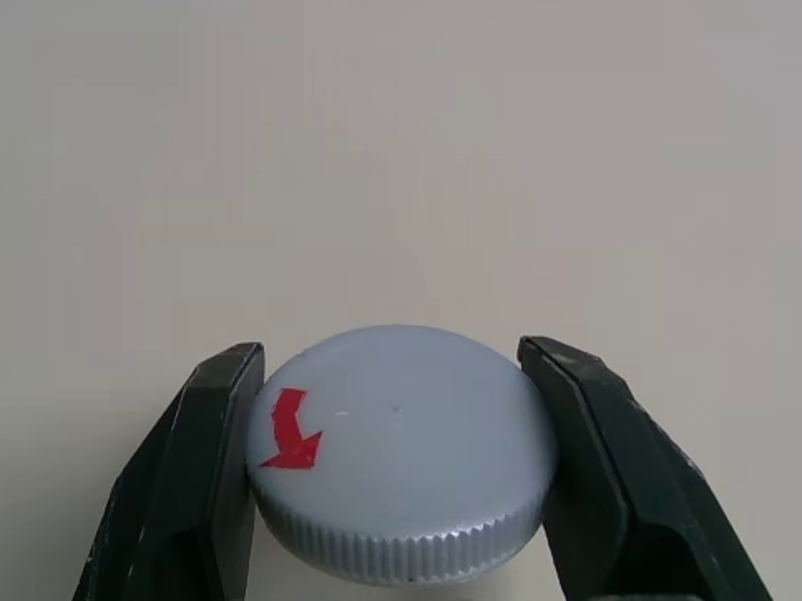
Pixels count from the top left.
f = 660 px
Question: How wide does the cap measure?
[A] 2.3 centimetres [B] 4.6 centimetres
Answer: B

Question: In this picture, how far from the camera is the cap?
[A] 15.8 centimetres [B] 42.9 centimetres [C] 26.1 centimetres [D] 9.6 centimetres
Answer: D

